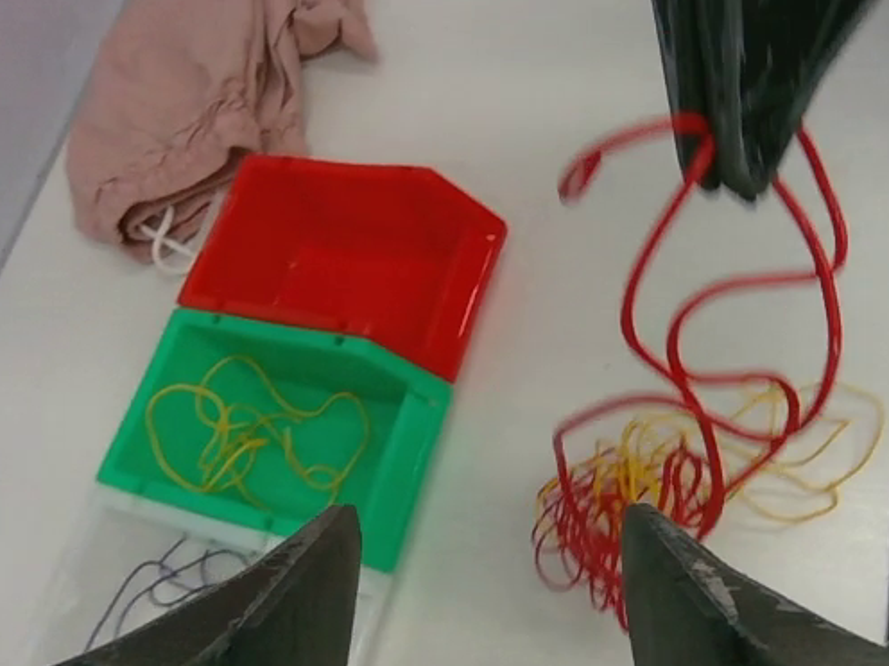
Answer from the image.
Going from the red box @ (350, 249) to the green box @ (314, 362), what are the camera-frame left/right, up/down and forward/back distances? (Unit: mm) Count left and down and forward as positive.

5, 90, -89

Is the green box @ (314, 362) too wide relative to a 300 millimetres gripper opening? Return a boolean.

False

